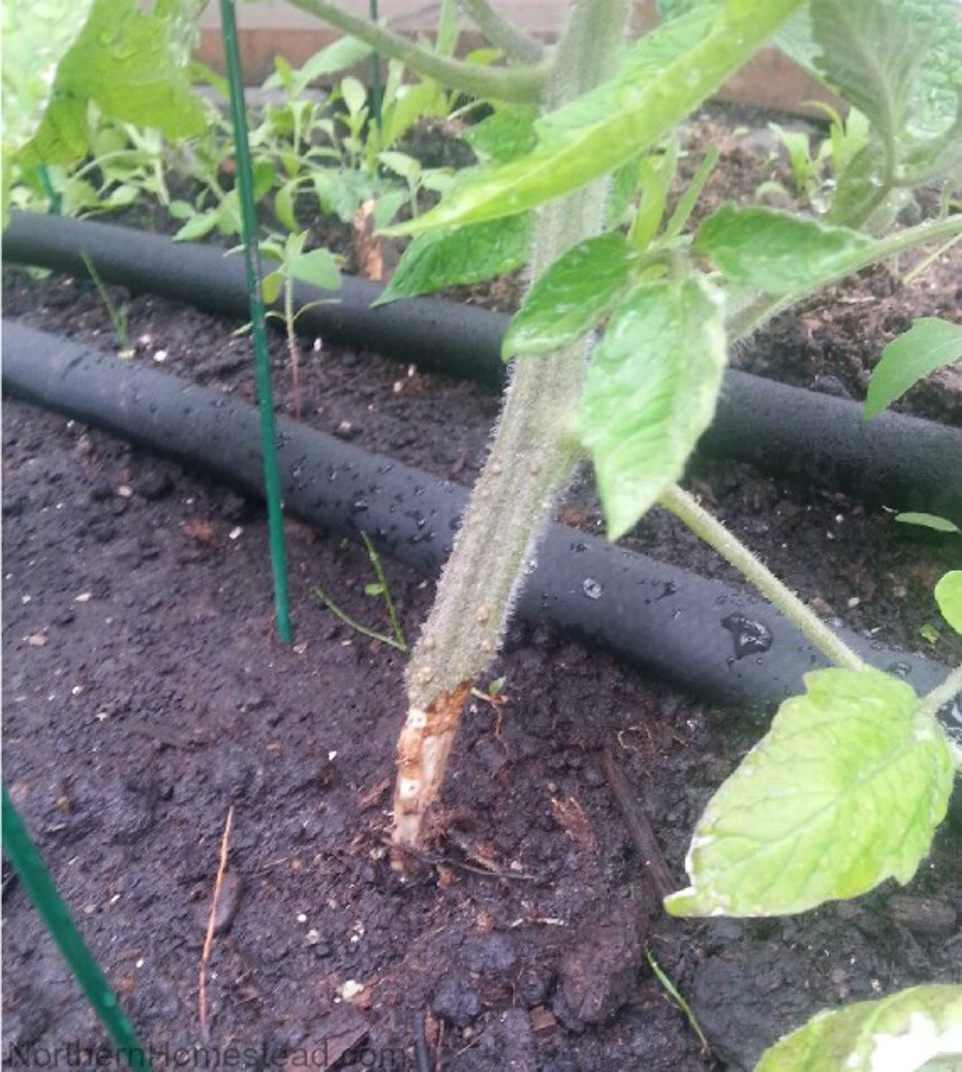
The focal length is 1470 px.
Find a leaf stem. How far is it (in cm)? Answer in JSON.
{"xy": [758, 576], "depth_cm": 27.1}
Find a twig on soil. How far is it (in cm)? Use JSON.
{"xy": [213, 927], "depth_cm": 30.9}
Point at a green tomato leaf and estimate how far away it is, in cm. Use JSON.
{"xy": [824, 801], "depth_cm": 22.7}
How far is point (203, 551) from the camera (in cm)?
41.1
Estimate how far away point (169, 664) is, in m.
0.370
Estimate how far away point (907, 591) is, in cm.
38.4
